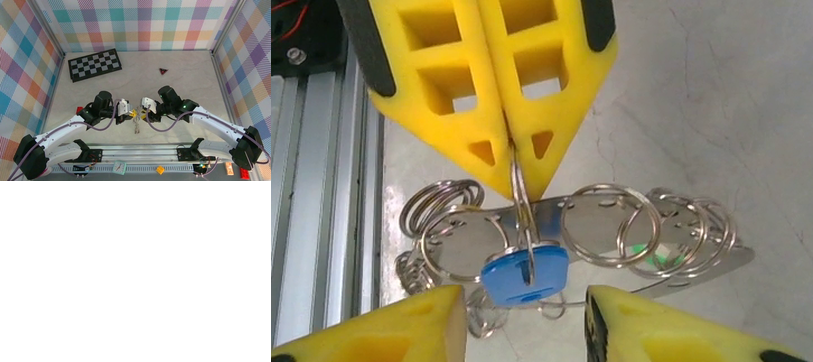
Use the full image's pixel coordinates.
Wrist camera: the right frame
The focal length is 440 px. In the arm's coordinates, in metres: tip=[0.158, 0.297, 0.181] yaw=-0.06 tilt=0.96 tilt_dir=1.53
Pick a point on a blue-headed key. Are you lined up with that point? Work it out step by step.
Blue-headed key: at (524, 278)
Spot straight below the gripper: (534, 353)
Gap right in the picture: about -0.001 m
Gap up in the picture: about 0.010 m
Picture right, in the arm's axes = (cos(yaw), sin(yaw)) = (cos(-0.06), sin(-0.06)) = (0.998, -0.060)
Picture up, in the arm's axes = (-sin(yaw), cos(yaw)) = (0.060, 0.998)
Move = gap right * picture right + gap up * picture up = -0.001 * (0.998, -0.060) + 0.010 * (0.060, 0.998) = (0.000, 0.010) m
New position = tip + move = (0.158, 0.297) + (0.000, 0.010) = (0.158, 0.307) m
Distance to move = sqrt(0.000^2 + 0.010^2) = 0.010 m
Lined up (within 0.02 m)? 0.010 < 0.02, so yes
